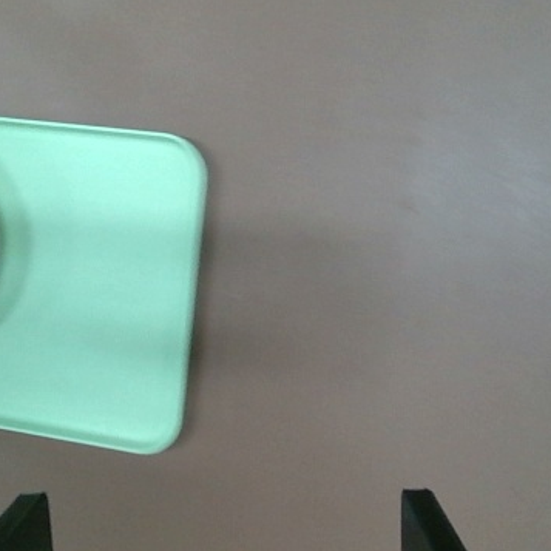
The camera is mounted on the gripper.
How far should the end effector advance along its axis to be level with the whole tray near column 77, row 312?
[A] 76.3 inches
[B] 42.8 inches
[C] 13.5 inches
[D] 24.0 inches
C
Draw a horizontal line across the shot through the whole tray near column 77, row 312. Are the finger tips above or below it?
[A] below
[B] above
A
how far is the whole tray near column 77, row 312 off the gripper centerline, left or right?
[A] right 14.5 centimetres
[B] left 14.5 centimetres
B
